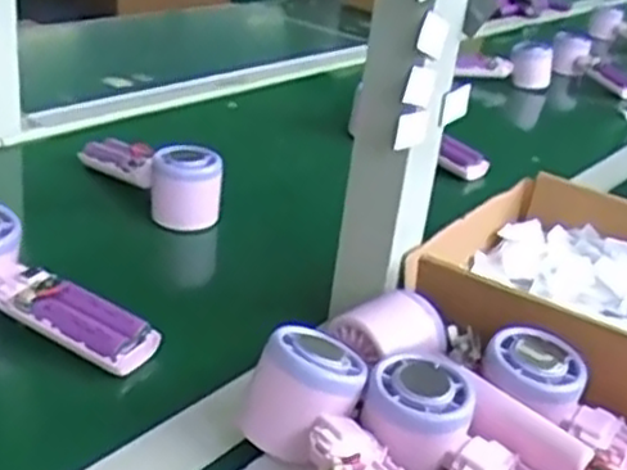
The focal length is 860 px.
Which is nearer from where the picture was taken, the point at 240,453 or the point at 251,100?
the point at 240,453

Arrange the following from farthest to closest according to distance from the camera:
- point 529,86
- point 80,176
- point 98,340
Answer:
point 529,86 → point 80,176 → point 98,340

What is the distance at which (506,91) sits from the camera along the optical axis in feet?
3.85

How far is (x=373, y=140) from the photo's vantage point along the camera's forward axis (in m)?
0.50

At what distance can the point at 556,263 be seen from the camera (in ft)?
2.09

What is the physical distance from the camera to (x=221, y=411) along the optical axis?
18.76 inches

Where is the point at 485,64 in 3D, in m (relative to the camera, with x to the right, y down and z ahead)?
(0.234, -0.232, 1.166)

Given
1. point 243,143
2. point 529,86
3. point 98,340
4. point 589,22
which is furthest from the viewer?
point 589,22

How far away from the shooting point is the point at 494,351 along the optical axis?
47.8 cm

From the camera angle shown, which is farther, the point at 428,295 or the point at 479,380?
the point at 428,295

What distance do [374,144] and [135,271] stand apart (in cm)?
32.5

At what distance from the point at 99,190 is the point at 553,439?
478mm

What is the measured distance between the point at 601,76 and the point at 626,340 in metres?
0.81

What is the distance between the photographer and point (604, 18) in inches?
57.97

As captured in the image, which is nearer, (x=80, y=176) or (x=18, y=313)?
(x=18, y=313)

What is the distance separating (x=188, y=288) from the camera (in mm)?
733

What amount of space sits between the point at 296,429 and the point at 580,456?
0.14m

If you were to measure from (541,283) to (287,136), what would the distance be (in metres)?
0.38

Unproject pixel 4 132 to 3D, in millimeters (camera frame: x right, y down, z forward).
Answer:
(-285, -94, 794)

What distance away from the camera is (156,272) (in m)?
0.74

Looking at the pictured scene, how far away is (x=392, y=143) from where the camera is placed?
49.1 cm

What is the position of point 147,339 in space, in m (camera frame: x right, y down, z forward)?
(-0.101, 0.064, 0.524)

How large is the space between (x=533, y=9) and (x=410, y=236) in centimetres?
112.6
